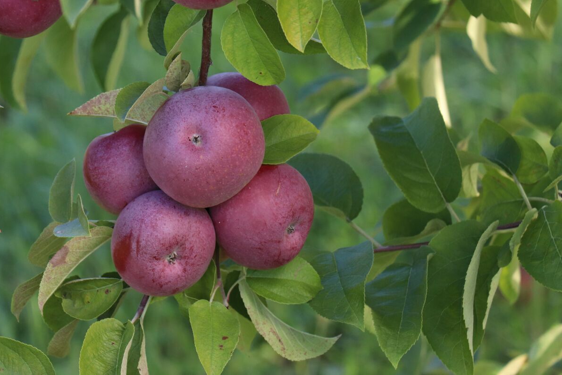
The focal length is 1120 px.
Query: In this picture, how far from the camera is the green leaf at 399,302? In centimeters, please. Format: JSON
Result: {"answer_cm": 75.0}
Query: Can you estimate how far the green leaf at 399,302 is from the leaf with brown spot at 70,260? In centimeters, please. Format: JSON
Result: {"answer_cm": 22.2}
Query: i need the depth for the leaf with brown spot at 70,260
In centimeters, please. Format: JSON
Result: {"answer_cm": 71.4}
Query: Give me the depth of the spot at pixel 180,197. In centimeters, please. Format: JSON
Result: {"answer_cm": 68.1}
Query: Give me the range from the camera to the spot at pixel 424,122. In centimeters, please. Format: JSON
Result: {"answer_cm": 83.0}
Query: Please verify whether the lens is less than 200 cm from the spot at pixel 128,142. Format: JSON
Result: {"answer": true}
